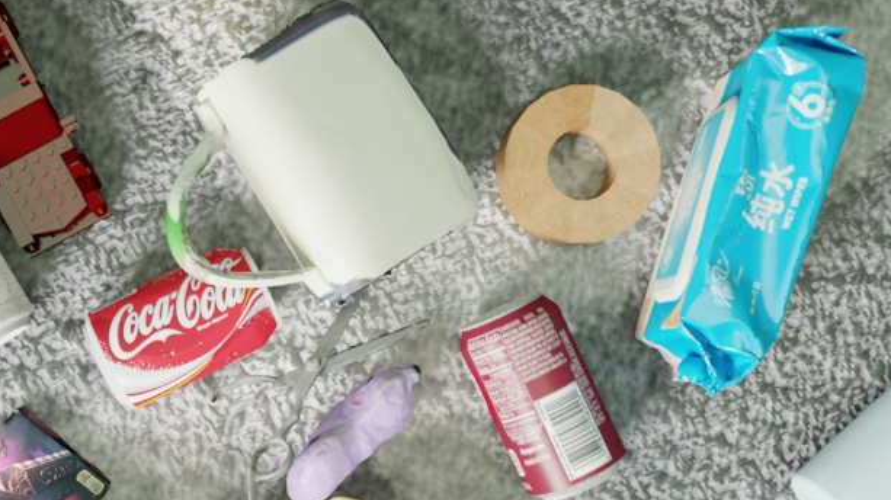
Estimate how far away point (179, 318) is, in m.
0.744
